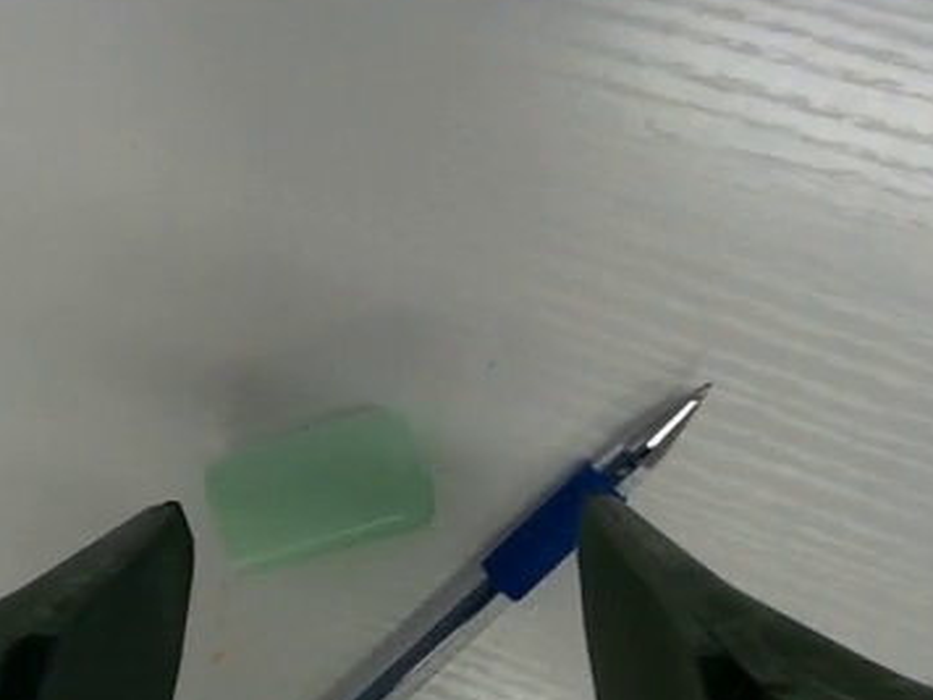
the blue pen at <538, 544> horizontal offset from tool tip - 3 cm right.
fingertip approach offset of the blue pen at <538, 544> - 2 cm.
